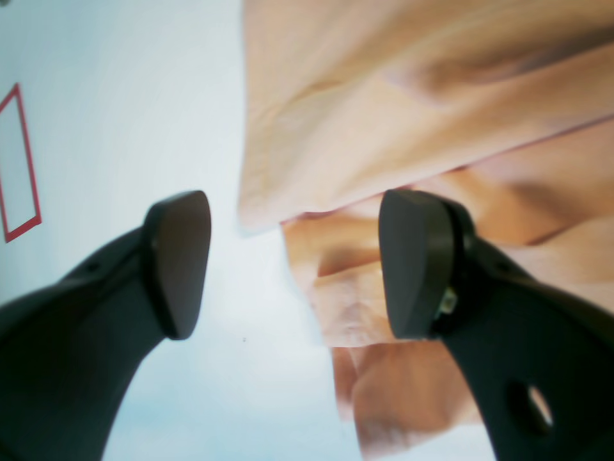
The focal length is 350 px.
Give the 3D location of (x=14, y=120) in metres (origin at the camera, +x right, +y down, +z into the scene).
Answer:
(-0.336, -0.127, 0.394)

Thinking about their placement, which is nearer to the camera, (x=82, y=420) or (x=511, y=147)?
(x=82, y=420)

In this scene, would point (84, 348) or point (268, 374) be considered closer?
point (84, 348)

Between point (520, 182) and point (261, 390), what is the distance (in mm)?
184

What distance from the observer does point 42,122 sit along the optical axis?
363 millimetres

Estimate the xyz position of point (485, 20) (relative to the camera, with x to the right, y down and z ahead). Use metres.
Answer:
(0.077, -0.090, 0.150)

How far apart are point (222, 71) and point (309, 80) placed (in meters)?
0.069

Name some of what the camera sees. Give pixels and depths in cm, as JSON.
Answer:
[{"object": "T-shirt", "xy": [464, 114], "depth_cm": 15.4}, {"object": "red tape rectangle", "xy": [2, 179], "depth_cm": 40.7}]

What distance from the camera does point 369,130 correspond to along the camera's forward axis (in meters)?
0.176

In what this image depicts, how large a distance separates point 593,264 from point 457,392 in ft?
0.249

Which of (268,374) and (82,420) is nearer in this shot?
(82,420)

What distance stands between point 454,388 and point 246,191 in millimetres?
157

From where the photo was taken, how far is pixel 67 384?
0.063 m

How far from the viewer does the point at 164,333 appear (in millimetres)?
92

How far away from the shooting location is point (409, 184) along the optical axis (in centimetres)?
16.9

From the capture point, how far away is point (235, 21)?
0.737 ft

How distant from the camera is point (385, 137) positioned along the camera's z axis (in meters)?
0.172

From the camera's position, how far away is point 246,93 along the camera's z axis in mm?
221
